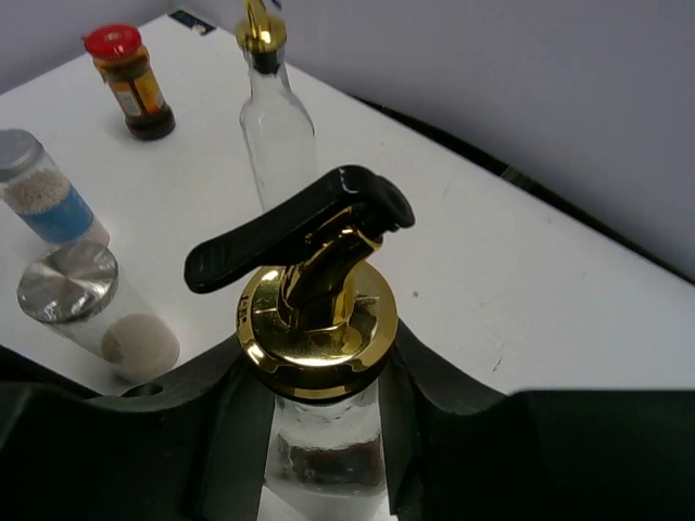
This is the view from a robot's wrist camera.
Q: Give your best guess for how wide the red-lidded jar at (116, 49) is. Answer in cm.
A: 5 cm
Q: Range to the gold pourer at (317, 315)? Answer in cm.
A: 9 cm
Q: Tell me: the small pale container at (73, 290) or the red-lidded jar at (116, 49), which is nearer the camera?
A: the small pale container
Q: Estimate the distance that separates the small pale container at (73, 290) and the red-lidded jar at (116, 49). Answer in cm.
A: 35 cm
